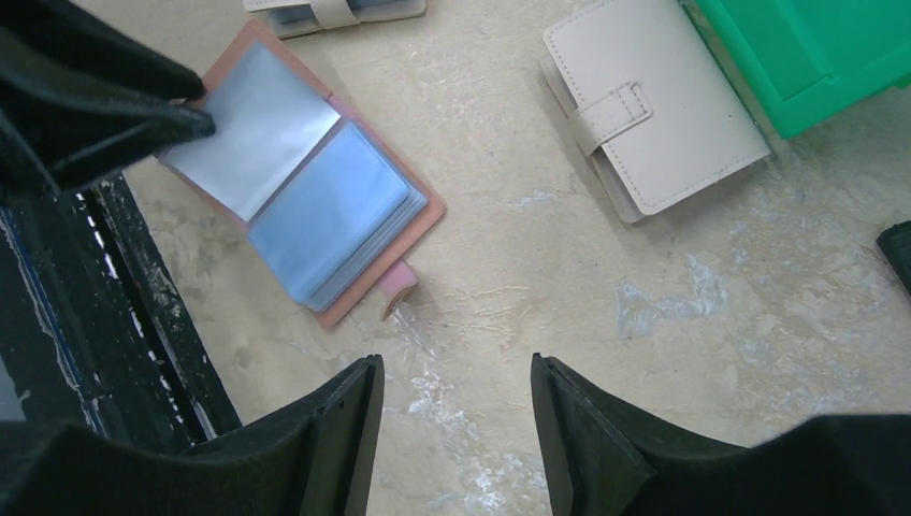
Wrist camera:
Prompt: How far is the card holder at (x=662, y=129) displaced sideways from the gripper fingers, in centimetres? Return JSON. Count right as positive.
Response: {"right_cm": 9.7}

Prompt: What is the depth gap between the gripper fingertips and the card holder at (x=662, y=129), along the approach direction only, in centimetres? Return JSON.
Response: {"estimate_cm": 11.9}

